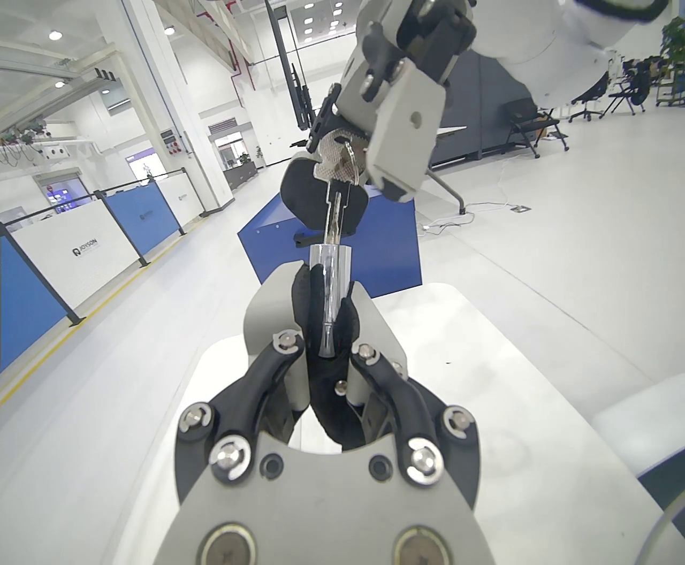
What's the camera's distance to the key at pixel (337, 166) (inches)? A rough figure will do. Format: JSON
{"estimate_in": 6}
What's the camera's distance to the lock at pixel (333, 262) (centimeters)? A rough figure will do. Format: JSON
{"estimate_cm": 11}
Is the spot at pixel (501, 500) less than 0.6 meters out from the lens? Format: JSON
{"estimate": true}
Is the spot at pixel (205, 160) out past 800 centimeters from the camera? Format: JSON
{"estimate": false}
